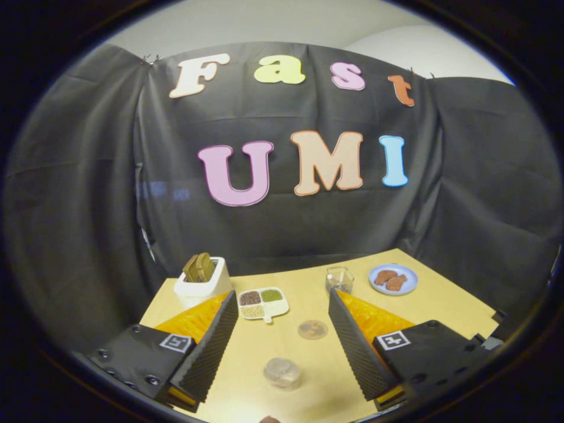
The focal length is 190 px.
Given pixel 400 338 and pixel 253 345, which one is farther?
pixel 253 345

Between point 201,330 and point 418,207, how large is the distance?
1.202 metres

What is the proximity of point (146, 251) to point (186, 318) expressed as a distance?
2.823 feet

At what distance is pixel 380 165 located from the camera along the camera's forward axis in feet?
2.802

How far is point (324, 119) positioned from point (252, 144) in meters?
0.346

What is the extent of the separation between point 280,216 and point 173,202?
0.477 metres

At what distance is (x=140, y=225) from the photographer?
0.694m

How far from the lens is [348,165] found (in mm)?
817

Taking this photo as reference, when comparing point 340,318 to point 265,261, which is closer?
point 340,318

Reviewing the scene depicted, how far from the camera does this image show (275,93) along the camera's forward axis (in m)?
0.700

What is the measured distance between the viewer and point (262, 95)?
27.39 inches

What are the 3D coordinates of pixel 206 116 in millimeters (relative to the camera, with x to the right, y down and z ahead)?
(-327, -471, 690)

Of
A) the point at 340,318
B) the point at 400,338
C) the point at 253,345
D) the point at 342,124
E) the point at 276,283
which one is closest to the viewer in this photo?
the point at 400,338

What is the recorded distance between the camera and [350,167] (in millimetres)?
820

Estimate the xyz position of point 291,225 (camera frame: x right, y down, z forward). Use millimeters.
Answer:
(40, 69, 842)

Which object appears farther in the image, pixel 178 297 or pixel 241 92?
pixel 241 92

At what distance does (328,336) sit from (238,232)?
0.593 m

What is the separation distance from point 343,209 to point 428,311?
0.623 m

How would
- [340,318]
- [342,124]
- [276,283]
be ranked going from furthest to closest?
[342,124]
[276,283]
[340,318]

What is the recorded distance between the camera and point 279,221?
2.731ft

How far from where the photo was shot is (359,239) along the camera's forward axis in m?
0.902

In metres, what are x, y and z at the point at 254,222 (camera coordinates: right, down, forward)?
(-0.120, 0.056, 0.820)

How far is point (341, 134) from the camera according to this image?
30.80 inches
